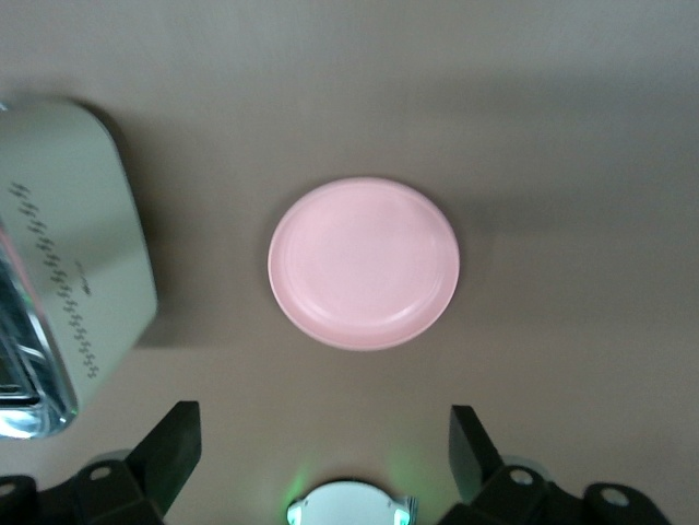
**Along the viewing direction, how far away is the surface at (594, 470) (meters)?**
0.605 m.

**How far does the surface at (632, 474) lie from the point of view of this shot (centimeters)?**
60.6 cm.

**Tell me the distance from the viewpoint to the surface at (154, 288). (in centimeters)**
48.2 cm.

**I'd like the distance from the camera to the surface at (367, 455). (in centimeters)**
60.1 cm.

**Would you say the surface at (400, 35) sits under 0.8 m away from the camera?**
Yes.

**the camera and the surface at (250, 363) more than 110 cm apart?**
No.

